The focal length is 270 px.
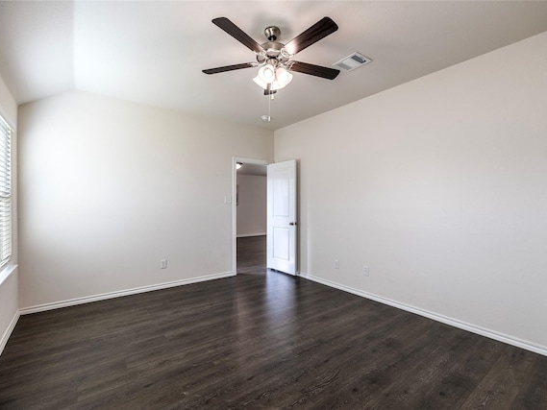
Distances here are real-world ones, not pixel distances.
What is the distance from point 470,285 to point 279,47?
9.28 feet

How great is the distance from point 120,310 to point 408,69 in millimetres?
4201

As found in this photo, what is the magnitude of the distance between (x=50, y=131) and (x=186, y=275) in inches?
99.5

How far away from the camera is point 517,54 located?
229cm

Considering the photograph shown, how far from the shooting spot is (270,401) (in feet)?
5.71

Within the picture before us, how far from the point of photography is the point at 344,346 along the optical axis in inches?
93.7

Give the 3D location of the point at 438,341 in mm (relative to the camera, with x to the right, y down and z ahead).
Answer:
(1523, 1254, 2422)

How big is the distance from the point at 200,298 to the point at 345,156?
2810 mm

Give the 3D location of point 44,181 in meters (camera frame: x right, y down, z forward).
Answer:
(-2.65, -0.27, 3.27)

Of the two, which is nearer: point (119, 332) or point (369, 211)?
point (119, 332)

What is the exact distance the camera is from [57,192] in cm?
334

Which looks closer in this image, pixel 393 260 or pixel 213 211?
pixel 393 260

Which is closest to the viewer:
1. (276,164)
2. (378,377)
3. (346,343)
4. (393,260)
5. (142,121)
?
(378,377)

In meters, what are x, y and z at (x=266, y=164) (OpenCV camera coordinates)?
(-0.12, -0.77, 5.16)

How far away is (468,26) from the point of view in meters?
2.08

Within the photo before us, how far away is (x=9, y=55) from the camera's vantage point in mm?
2221

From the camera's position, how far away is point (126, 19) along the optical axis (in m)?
2.06

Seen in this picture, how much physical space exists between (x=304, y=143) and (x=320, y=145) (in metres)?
0.38

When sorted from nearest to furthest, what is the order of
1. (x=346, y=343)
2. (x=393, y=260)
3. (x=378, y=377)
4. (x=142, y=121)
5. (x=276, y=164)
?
(x=378, y=377) < (x=346, y=343) < (x=393, y=260) < (x=142, y=121) < (x=276, y=164)

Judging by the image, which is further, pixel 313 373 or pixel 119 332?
pixel 119 332

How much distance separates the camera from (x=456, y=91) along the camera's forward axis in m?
2.69

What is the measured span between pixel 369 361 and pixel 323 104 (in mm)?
3163

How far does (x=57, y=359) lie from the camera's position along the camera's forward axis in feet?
7.50
